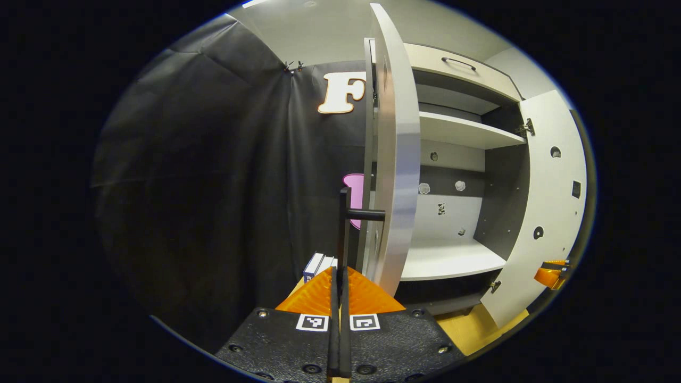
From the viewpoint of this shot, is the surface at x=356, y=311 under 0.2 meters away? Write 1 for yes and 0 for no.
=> 1
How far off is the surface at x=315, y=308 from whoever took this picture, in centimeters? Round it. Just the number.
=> 7
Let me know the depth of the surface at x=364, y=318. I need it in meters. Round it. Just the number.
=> 0.05
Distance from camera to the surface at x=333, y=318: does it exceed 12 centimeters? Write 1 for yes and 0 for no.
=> 0
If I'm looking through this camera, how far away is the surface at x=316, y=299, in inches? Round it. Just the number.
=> 3
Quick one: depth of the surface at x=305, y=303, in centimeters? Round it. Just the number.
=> 7
